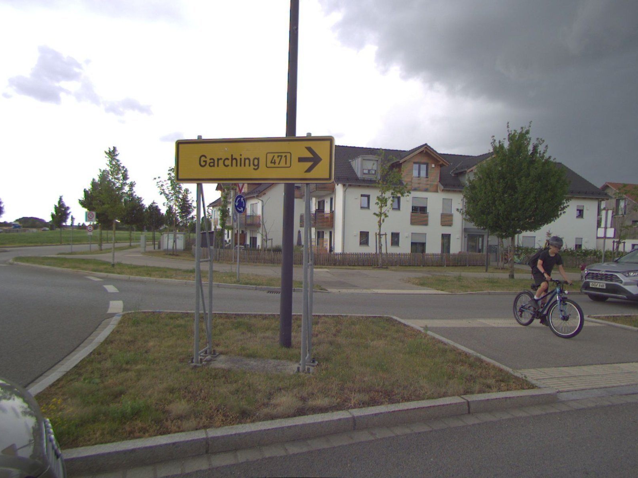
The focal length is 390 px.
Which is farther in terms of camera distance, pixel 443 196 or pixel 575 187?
pixel 575 187

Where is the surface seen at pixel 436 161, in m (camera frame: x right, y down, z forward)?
(9.91, -6.29, 33.81)

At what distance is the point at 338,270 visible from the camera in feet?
62.1

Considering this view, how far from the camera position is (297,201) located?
144 feet

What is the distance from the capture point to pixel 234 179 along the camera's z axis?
13.5ft

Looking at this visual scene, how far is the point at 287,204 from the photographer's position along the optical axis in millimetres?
43455

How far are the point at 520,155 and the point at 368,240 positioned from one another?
15.6 meters

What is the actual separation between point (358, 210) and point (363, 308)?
23.9 metres

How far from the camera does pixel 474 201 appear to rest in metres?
19.4

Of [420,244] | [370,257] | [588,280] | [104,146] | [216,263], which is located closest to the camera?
[588,280]

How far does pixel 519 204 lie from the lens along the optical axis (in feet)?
57.2

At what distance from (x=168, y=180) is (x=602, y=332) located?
23.8ft

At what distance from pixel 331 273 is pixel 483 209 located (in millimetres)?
7654

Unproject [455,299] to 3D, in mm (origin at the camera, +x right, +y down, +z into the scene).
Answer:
(3547, 1518, 10366)

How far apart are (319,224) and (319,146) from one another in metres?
33.1

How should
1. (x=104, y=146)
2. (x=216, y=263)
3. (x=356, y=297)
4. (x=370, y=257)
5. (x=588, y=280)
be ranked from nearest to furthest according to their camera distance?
1. (x=356, y=297)
2. (x=588, y=280)
3. (x=104, y=146)
4. (x=216, y=263)
5. (x=370, y=257)

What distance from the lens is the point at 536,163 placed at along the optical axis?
17332mm

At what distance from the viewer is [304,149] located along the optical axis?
3.99 m

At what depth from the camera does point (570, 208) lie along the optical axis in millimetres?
37584

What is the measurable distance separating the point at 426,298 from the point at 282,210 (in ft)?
110

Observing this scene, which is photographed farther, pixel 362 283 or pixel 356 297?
pixel 362 283

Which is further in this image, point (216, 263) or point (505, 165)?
point (216, 263)

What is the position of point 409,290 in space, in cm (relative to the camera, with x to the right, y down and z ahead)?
(273, 153, 1207)
